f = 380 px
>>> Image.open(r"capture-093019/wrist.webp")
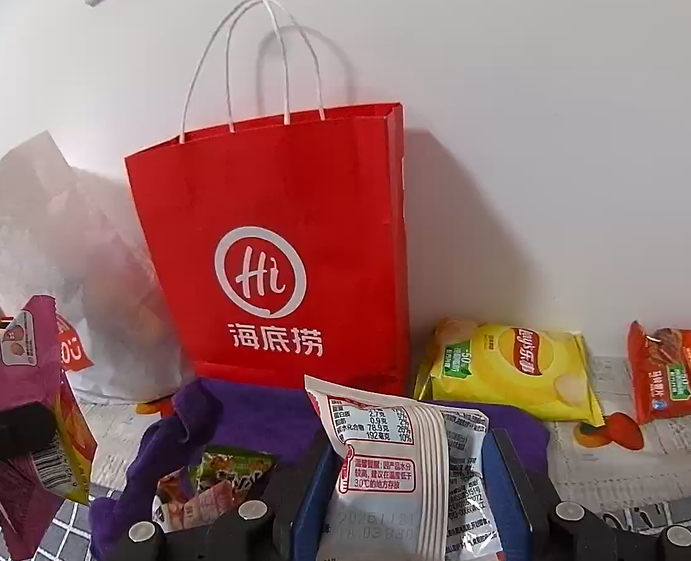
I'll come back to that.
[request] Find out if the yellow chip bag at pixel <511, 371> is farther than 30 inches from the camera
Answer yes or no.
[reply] no
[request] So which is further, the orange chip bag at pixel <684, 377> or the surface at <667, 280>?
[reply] the surface at <667, 280>
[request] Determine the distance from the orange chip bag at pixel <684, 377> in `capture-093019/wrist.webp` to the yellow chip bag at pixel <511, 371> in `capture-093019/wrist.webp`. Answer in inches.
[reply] about 8.2 inches
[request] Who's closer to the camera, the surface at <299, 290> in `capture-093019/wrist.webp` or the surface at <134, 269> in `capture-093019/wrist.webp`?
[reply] the surface at <299, 290> in `capture-093019/wrist.webp`
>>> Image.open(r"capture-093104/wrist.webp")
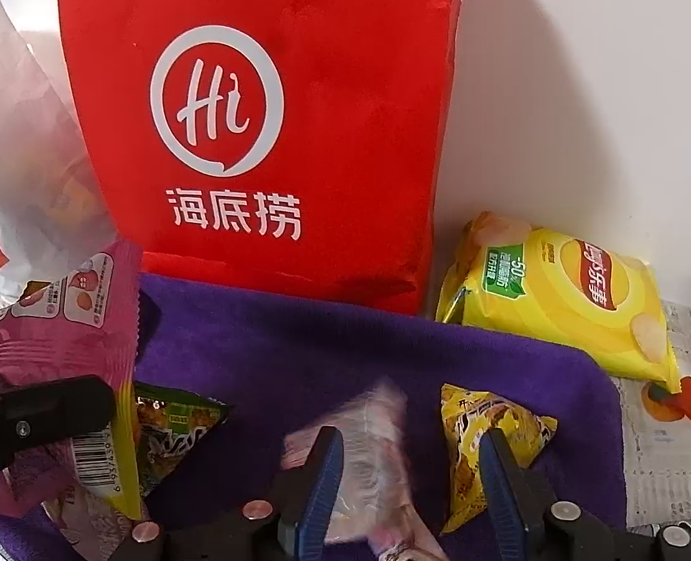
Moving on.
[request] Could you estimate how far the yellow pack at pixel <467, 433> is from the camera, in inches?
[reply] about 5.9 inches
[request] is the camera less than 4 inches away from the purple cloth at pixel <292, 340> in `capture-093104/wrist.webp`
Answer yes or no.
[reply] no
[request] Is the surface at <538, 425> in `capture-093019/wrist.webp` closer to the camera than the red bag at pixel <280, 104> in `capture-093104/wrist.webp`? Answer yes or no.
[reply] no
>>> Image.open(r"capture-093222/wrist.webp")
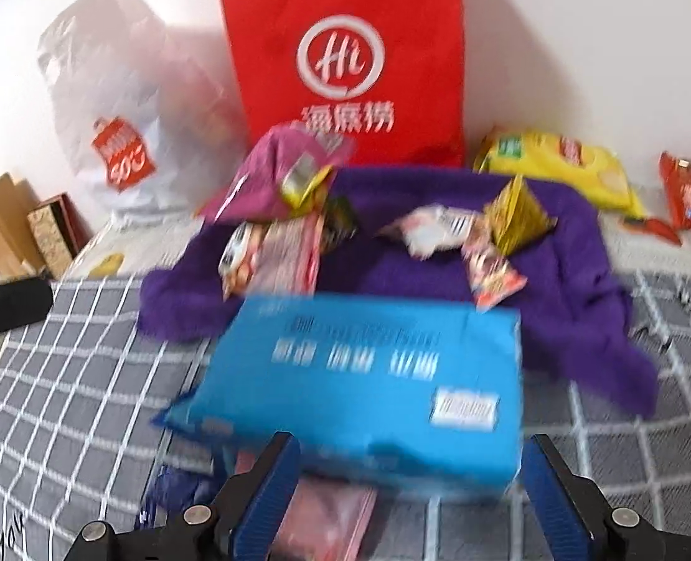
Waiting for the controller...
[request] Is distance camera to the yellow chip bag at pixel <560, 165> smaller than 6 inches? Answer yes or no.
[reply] no
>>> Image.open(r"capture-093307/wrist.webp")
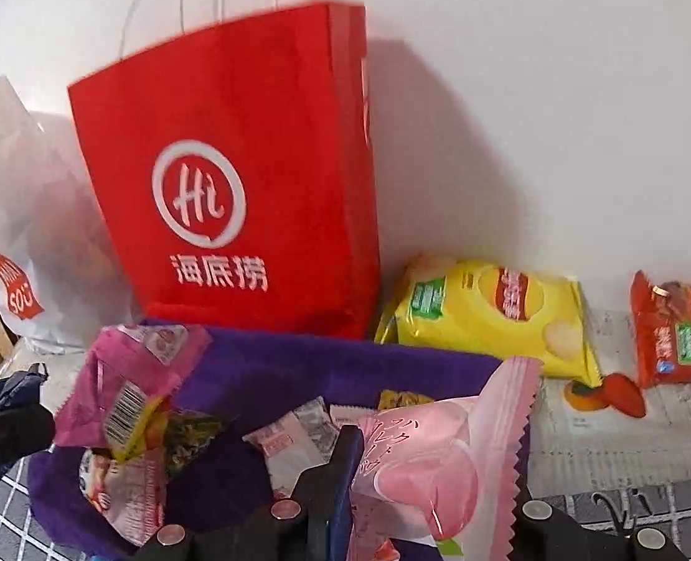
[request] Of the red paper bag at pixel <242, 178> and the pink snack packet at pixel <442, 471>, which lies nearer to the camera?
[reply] the pink snack packet
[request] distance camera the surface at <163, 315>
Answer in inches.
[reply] about 13.4 inches
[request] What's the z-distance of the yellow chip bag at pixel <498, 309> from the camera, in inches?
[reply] about 11.6 inches
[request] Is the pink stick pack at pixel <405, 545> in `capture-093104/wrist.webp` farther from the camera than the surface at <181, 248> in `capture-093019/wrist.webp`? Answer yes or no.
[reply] no
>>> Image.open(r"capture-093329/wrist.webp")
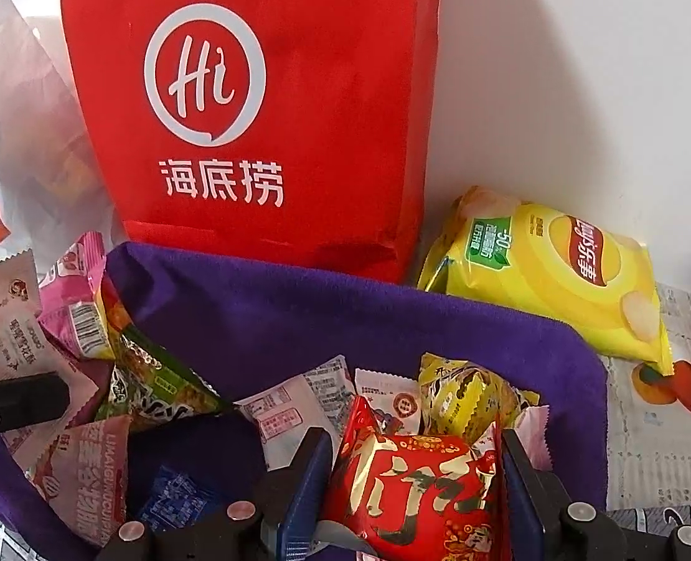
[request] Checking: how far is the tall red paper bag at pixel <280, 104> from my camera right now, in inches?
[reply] about 6.7 inches
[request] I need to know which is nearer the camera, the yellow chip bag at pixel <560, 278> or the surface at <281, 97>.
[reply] the surface at <281, 97>
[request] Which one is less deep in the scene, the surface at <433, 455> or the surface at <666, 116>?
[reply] the surface at <433, 455>
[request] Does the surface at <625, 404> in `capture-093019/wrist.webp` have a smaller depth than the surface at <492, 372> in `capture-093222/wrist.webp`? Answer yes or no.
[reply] no
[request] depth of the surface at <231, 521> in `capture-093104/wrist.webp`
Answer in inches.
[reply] about 2.8 inches
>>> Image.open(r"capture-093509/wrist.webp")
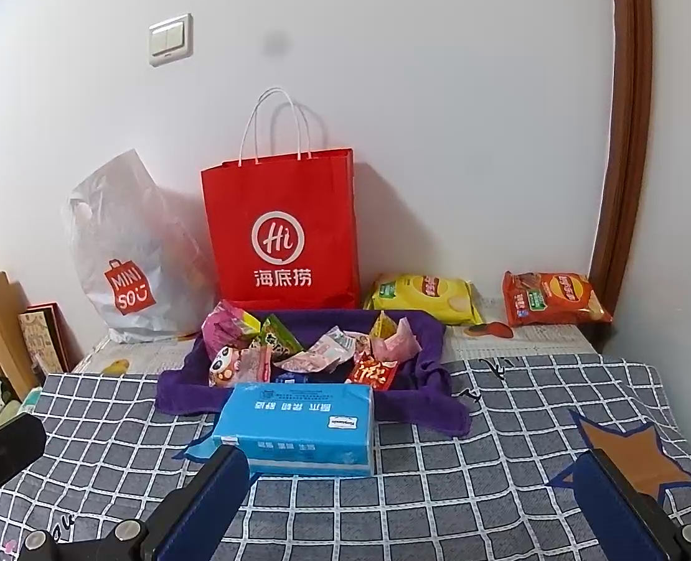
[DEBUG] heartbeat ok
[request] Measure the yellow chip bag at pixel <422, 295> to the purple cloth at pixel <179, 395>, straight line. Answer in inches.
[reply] about 15.5 inches
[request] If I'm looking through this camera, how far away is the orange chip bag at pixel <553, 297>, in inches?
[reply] about 23.1 inches
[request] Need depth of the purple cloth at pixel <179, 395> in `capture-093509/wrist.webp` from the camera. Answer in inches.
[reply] about 17.0 inches
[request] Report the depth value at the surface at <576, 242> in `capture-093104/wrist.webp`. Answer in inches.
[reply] about 9.8 inches
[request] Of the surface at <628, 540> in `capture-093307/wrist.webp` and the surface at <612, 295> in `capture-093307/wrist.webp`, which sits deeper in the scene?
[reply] the surface at <612, 295> in `capture-093307/wrist.webp`
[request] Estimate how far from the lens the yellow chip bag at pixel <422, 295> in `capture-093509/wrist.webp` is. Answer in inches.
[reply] about 24.0 inches
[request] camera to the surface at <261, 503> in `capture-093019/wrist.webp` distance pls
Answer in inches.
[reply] about 3.0 inches
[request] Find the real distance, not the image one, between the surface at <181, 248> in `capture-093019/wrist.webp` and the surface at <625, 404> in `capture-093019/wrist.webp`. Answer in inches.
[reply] about 18.4 inches
